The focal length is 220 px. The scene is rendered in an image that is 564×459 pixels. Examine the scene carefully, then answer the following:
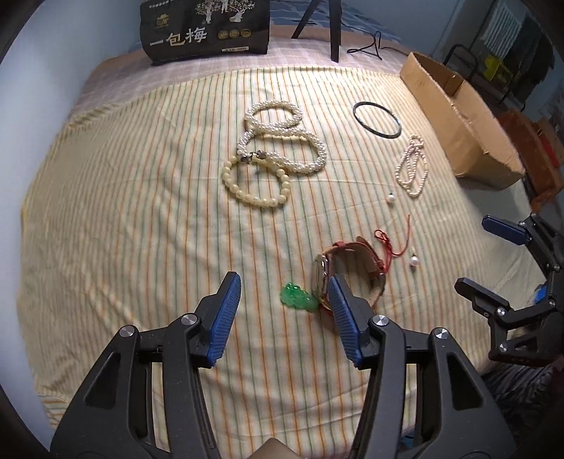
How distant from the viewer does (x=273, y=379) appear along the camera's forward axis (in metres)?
0.134

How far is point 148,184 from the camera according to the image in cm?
18.4

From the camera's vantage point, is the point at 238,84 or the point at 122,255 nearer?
the point at 122,255

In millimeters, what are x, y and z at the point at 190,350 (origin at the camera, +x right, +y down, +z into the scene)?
(-33, 46, 62)

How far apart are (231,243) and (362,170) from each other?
0.144 meters

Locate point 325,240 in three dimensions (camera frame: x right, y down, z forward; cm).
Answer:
(3.5, 1.5, 17.8)

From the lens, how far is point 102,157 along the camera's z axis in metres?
0.190

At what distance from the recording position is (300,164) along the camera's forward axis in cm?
19.8

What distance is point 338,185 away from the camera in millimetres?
197

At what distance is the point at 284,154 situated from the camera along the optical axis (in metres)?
0.208

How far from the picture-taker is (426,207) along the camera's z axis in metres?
0.200

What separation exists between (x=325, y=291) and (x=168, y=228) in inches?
5.48

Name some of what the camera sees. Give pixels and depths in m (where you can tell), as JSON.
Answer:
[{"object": "red-strapped watch", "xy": [352, 272], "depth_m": 0.170}, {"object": "thick pearl necklace", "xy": [282, 141]}, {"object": "black snack bag", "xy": [204, 31]}, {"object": "green pendant", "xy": [296, 298], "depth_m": 0.159}, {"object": "cream bead bracelet", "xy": [261, 203]}]

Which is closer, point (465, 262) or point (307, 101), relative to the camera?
point (465, 262)

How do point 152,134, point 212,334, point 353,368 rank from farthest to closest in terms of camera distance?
point 152,134, point 353,368, point 212,334

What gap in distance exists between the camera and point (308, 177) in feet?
0.656

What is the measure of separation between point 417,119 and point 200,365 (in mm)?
369

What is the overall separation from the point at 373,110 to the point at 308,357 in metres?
0.297
